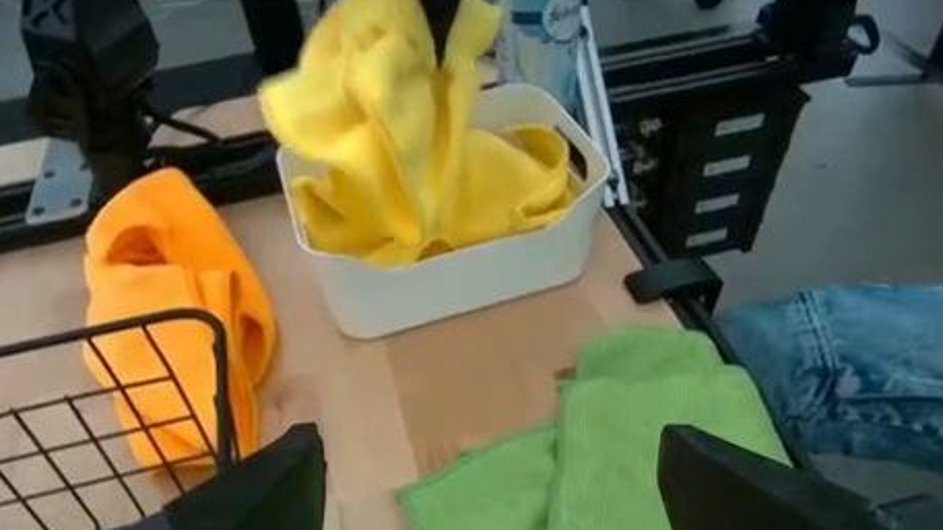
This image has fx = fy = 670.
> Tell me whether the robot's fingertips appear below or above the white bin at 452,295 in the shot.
below
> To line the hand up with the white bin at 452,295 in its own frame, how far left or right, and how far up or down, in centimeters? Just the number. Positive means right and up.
0.1, -5.9
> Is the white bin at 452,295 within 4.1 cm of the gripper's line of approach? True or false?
false
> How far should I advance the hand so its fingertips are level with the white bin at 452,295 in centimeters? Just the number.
32.3
